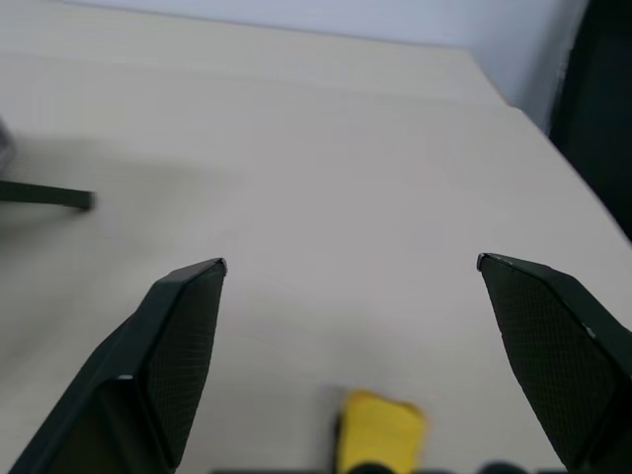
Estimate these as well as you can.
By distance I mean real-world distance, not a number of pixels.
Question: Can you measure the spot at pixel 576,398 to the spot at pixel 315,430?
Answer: My estimate is 0.113 m.

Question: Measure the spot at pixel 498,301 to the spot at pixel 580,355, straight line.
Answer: Around 0.030 m.

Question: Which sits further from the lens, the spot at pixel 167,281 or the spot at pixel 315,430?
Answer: The spot at pixel 315,430, I'd say.

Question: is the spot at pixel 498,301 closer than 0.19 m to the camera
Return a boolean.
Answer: true

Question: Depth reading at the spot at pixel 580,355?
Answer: Maybe 0.066 m.

